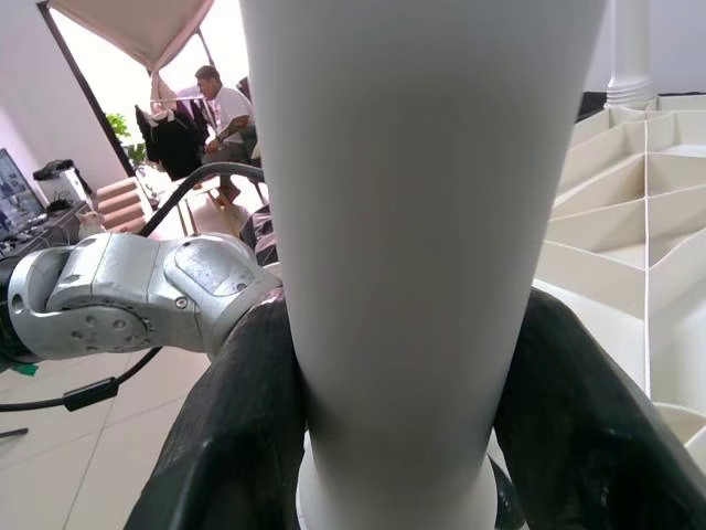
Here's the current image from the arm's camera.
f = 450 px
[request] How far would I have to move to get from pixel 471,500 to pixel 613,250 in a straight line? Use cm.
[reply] around 29.9 centimetres
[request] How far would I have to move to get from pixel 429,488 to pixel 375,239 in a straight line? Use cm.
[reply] around 4.8 centimetres
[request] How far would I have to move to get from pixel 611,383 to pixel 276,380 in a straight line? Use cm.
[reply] around 4.5 centimetres
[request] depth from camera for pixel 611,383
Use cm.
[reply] around 5.8 centimetres
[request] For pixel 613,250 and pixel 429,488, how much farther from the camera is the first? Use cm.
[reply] around 25.0 centimetres
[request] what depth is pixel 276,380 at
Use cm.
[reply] around 6.1 centimetres
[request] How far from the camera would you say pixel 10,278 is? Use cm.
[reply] around 24.2 centimetres
